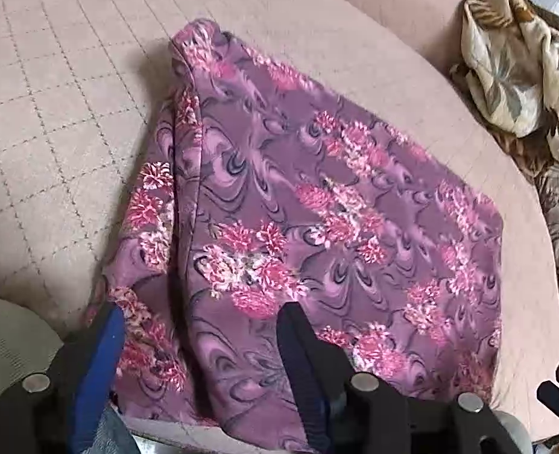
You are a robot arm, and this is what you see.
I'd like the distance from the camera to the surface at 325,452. 6.9 cm.
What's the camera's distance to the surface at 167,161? 19.5 cm.
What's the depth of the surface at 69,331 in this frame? 14.1 cm.
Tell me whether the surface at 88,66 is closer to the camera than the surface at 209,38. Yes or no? Yes.
